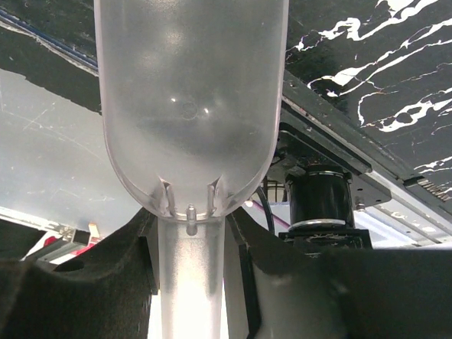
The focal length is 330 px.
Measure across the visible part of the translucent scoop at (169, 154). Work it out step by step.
True size ≈ 5.6 cm
Edge pixels: (109, 154), (271, 154)
Apparent size = 271 - 109 = 162 px
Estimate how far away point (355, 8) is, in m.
0.193
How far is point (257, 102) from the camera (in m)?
0.109
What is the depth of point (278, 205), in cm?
42.6
